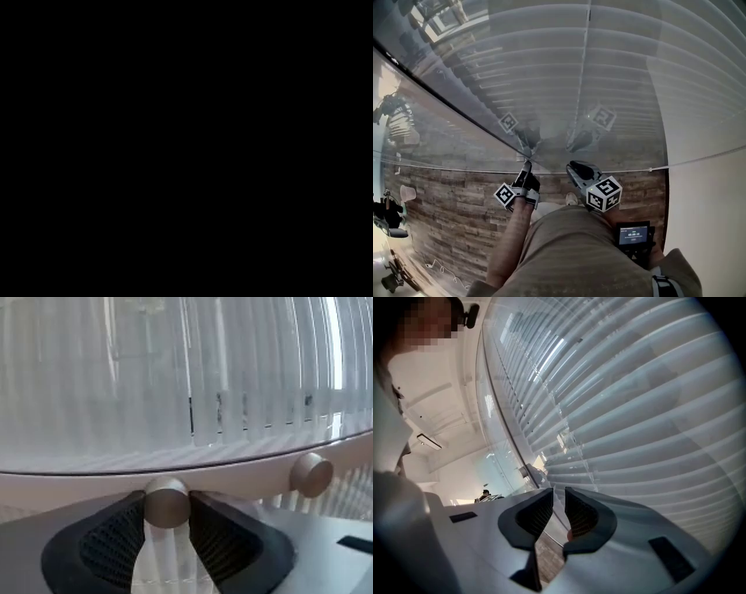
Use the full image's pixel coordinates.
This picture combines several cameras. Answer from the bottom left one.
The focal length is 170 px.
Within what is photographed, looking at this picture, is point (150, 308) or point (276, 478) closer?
point (150, 308)

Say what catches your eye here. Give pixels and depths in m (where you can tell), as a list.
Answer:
- translucent wand [173,580]
- knob [167,504]: 0.116 m

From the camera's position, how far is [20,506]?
121mm

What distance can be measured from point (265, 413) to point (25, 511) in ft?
0.75

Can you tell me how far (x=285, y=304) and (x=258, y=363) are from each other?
6.4cm

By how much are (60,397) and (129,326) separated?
8.0 cm

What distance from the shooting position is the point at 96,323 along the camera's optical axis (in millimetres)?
105

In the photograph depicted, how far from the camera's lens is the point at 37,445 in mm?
126

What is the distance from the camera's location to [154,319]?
0.347 ft

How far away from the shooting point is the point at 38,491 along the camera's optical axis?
0.391 feet

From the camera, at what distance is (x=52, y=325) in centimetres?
10.0

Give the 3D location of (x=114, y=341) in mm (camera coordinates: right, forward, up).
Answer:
(-56, 112, 80)

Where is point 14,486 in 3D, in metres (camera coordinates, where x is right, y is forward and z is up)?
(-0.150, 0.116, -0.046)

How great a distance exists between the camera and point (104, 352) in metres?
0.12

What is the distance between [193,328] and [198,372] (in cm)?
3.4

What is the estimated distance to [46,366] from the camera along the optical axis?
105 millimetres
